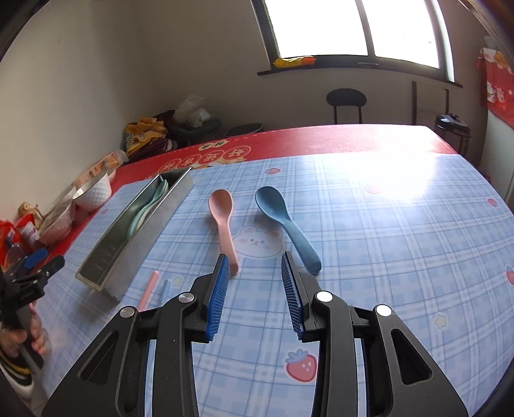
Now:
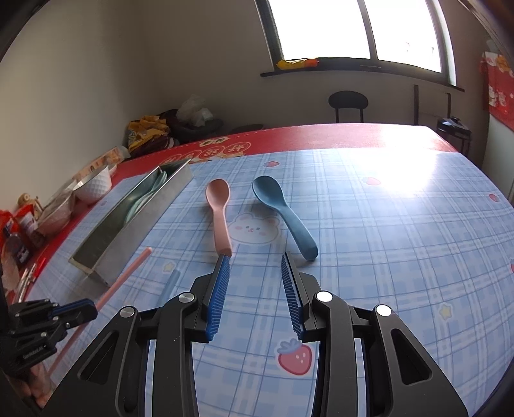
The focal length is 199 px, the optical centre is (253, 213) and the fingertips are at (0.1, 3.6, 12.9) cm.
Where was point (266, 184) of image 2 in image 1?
[269, 195]
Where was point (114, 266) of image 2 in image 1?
[122, 280]
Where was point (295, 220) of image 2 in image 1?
[298, 232]
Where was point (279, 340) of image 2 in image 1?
[286, 351]
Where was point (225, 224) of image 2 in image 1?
[230, 238]
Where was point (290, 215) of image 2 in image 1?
[293, 228]
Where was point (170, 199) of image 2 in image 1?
[172, 209]
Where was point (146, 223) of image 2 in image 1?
[150, 235]
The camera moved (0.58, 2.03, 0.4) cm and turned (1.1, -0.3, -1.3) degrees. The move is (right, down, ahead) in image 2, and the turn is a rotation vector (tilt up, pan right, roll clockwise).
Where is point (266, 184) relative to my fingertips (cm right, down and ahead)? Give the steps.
Match in image 1: (269, 195)
Lens distortion: small
With the camera's turn undone = (269, 195) rotated by (-1.1, 0.3, 1.3) degrees = (270, 199)
Disparity in y = 199 − 184 = 15 px
Pixels from centre = 199 − 213 = -14 px
Depth = (focal length × move down − pixels from centre × move ahead) ÷ disparity = (199 × 2.03 − (-14) × 0.4) ÷ 15 = (403.97 − (-5.6)) ÷ 15 = 409.57 ÷ 15 = 27.3 cm
Right of the camera = (x − centre x) × depth ÷ focal length = (266 − 253) × 27.3 ÷ 199 = 1.8 cm
Down from the camera = (y − centre y) × depth ÷ focal length = (184 − 213) × 27.3 ÷ 199 = -4.0 cm
From the fingertips = (right, down, depth) − fingertips = (1.8, -4.0, 27.3) − (0.1, 3.6, 12.9) = (1.7, -7.6, 14.4) cm
If I closed now, would that point be between the fingertips? no
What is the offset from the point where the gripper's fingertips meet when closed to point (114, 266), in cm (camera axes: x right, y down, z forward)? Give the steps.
Match in image 1: (122, 280)
Lens distortion: too large to triangulate
Depth by eye ≈ 20.3 cm
Right of the camera ≈ -17.7 cm
Down from the camera ≈ 6.8 cm
From the fingertips = (right, down, depth) − fingertips = (-17.7, 6.8, 20.3) − (0.1, 3.6, 12.9) = (-17.8, 3.2, 7.4) cm
If I closed now, would that point be between the fingertips? no
